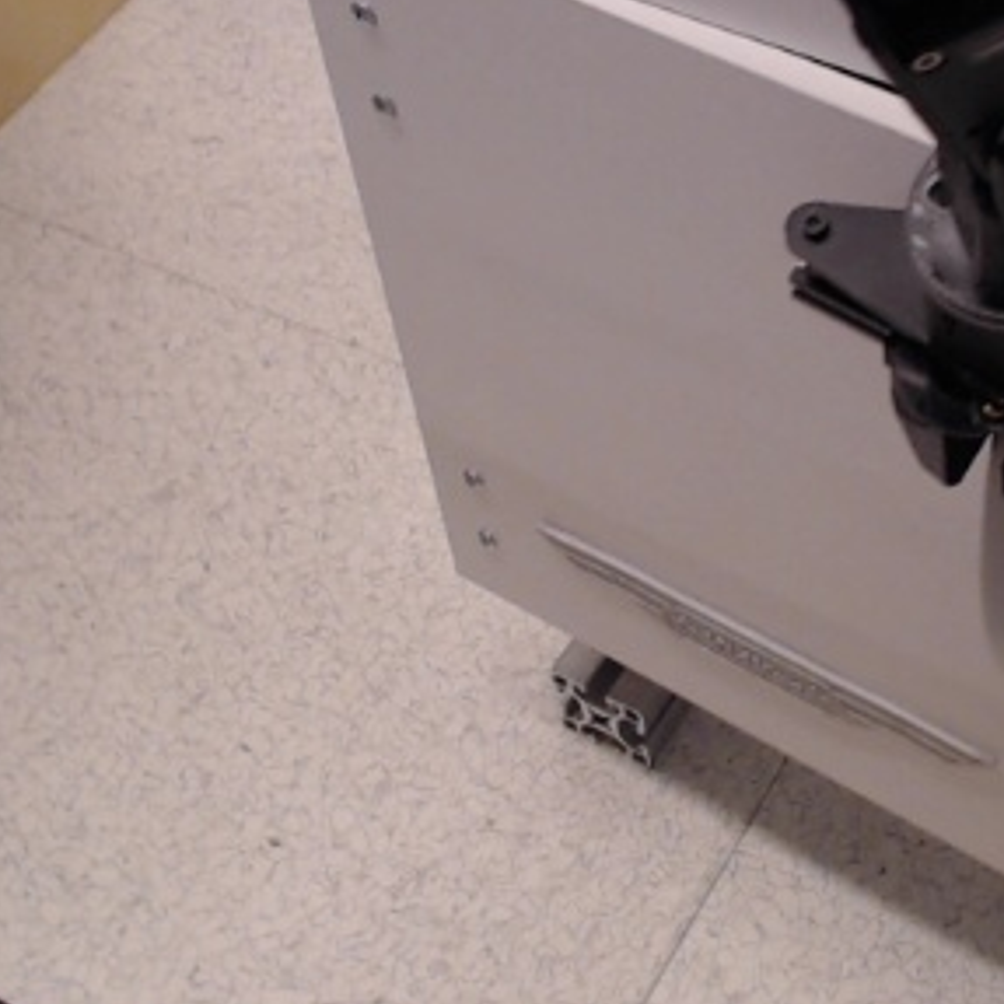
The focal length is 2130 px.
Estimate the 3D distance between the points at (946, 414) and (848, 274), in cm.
3.7
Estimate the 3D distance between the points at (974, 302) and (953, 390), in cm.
6.4
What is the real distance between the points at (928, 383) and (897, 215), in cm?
3.4
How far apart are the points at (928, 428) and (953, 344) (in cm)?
4.0
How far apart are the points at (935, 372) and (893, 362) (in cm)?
0.9
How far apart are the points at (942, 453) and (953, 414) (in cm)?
1.6
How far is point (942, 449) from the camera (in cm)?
45.1
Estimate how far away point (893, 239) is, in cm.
42.6
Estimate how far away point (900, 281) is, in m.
0.42
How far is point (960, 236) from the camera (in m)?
0.38
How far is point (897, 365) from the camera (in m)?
0.43
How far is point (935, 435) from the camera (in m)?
0.45
